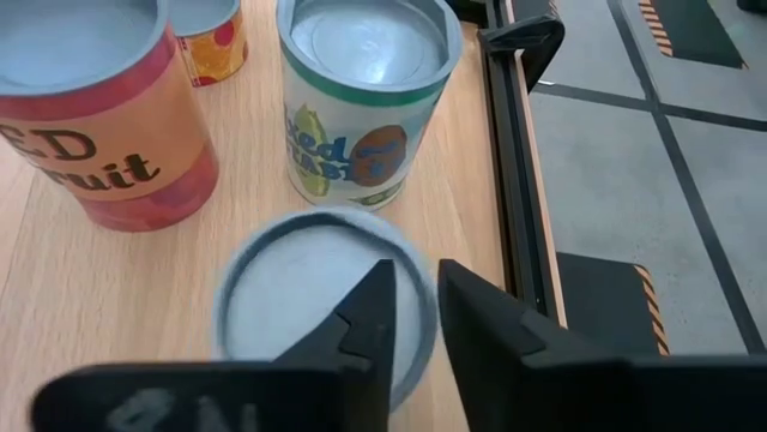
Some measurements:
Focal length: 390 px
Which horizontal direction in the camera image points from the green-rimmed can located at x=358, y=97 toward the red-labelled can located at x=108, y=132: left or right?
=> left
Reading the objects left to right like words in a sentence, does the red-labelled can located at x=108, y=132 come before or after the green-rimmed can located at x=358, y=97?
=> before
